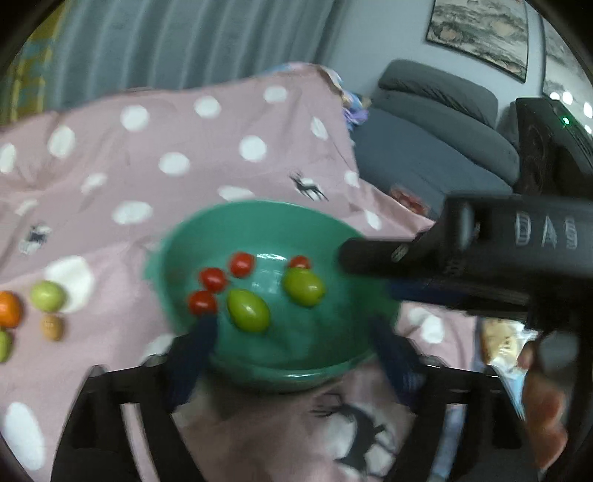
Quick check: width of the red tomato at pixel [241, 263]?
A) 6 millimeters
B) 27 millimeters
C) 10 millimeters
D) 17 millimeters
B
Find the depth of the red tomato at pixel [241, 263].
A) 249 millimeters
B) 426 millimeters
A
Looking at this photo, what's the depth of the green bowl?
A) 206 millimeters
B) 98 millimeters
A
